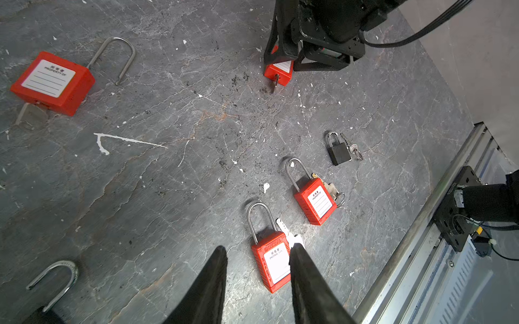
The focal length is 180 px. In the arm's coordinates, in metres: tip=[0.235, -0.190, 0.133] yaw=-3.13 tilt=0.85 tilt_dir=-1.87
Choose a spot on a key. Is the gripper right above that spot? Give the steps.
Key: at (276, 84)
Going straight down, the gripper lands at: (221, 238)
Error right in the picture: about 0.071 m
Error up in the picture: about 0.205 m
Picture right, in the arm's axes = (cos(yaw), sin(yaw)) = (cos(-3.13), sin(-3.13)) = (-1.000, -0.012)
Picture up, in the arm's axes = (-sin(yaw), cos(yaw)) = (0.012, -1.000)
Move = error right * picture right + error up * picture up = 0.071 * (-1.000, -0.012) + 0.205 * (0.012, -1.000) = (-0.069, -0.206) m
New position = tip + move = (0.235, -0.190) + (-0.069, -0.206) = (0.166, -0.396) m
Length of the move = sqrt((-0.069)^2 + (-0.206)^2) = 0.217 m
Lined up (within 0.02 m)? 0.217 >= 0.02, so no
